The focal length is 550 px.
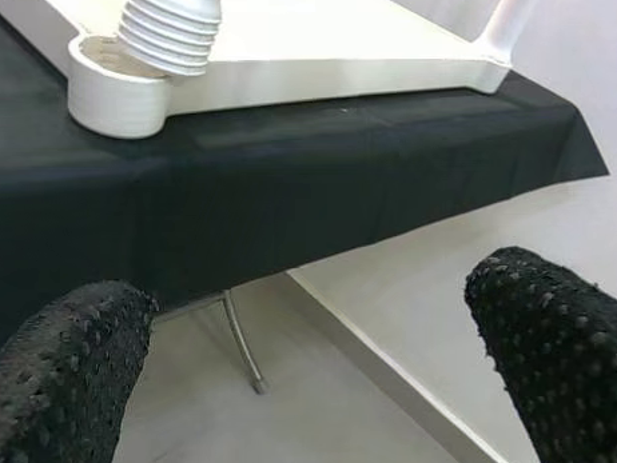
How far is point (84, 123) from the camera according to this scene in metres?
0.259

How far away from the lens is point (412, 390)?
1113 mm

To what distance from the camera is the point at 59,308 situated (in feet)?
0.254

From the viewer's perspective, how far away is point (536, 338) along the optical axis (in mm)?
84

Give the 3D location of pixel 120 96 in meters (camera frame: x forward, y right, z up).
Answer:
(0.249, -0.087, 0.062)

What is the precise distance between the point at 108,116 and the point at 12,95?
0.059m

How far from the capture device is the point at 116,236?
0.843ft

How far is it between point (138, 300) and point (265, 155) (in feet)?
0.744

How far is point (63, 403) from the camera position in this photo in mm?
64

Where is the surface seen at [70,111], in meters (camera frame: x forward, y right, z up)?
(0.264, -0.118, 0.059)

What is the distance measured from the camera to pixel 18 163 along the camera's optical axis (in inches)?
8.86

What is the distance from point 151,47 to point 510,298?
212mm

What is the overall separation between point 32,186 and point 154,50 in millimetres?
83

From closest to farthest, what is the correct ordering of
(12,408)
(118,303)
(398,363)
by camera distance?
(12,408) < (118,303) < (398,363)

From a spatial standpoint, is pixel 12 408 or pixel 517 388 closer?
pixel 12 408

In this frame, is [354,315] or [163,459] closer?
[163,459]

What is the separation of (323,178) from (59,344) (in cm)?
29.6

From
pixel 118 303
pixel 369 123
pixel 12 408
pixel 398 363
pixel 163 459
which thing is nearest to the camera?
pixel 12 408

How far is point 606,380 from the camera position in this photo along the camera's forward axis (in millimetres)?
69

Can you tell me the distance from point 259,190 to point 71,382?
254 millimetres

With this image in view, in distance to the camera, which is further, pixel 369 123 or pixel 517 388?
pixel 369 123

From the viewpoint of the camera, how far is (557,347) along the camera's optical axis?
0.259ft

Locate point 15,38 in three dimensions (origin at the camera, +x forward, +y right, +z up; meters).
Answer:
(0.323, -0.178, 0.118)
